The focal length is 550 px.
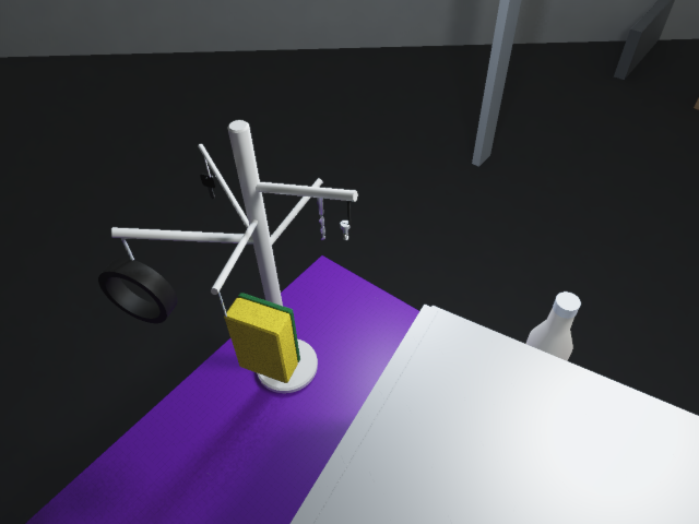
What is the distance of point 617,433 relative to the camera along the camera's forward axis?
0.530 metres

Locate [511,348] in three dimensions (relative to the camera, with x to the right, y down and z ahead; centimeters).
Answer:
(17.7, 9.5, 59.9)

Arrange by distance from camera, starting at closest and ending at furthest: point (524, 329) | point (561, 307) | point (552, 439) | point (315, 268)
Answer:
point (552, 439) < point (561, 307) < point (315, 268) < point (524, 329)

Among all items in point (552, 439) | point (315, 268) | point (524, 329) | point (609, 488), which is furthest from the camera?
point (524, 329)

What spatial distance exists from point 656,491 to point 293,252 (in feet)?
5.038

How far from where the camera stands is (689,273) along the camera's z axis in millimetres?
1821

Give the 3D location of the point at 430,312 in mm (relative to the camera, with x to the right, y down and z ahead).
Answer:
(94, 59, 634)

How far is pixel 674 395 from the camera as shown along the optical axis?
152.3 centimetres

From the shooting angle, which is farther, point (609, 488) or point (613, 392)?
point (613, 392)

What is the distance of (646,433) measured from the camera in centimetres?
53.0

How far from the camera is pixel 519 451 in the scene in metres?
0.521

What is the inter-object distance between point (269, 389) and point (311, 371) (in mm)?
73

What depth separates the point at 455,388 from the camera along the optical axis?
568mm

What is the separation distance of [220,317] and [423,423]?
130.0cm

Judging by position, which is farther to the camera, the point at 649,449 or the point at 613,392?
the point at 613,392

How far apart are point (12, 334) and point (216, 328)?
644mm

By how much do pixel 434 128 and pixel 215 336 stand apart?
135.6 centimetres

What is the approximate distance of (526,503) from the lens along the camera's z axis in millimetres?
489

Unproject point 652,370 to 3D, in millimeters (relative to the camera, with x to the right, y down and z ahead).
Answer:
(873, 313, 1578)

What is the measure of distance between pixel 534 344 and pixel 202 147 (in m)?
0.538

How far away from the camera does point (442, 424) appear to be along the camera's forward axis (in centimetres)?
54.2

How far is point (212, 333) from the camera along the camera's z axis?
5.598 ft

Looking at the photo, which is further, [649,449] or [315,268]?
[315,268]
